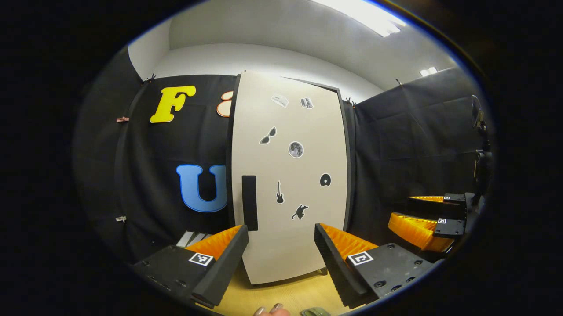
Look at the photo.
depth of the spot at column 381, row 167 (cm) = 88.8
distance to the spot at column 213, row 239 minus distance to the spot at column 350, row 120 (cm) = -108.0
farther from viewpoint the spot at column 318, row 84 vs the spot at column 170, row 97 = spot at column 170, row 97
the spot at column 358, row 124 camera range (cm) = 116.2
